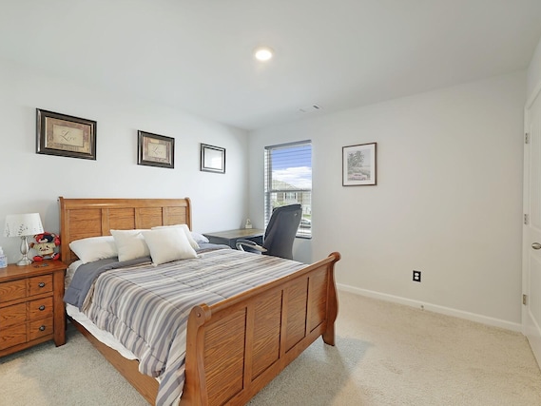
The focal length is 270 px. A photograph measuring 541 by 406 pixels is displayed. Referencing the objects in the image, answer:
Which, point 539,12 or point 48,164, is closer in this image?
point 539,12

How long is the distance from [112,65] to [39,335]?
2.42 meters

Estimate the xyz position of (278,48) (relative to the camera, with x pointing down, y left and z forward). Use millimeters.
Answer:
(-1259, -57, 2186)

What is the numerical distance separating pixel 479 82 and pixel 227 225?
360cm

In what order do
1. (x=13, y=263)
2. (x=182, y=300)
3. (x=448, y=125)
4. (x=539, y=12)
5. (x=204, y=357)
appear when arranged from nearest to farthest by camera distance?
(x=204, y=357), (x=182, y=300), (x=539, y=12), (x=13, y=263), (x=448, y=125)

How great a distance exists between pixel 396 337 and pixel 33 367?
3.01 metres

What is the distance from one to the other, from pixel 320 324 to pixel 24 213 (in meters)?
2.86

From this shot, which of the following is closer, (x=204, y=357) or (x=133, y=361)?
(x=204, y=357)

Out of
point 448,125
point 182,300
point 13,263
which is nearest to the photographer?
point 182,300

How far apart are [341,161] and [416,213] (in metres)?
1.14

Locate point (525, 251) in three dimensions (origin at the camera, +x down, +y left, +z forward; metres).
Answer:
(0.45, -2.35, 2.59)

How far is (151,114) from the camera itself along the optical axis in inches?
130

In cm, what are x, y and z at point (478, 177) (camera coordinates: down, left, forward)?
(-26, -213, 285)

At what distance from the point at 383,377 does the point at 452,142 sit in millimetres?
2442

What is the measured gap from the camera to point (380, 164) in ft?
11.2

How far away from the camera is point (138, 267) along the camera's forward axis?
7.42ft

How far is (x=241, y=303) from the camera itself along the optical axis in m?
1.43

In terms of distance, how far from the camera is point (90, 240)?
2.50 metres

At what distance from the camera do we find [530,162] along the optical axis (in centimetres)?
246

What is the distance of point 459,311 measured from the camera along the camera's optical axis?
2957mm

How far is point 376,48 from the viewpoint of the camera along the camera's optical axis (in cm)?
221

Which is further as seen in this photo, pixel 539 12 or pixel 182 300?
pixel 539 12

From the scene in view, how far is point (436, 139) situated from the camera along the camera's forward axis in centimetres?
306
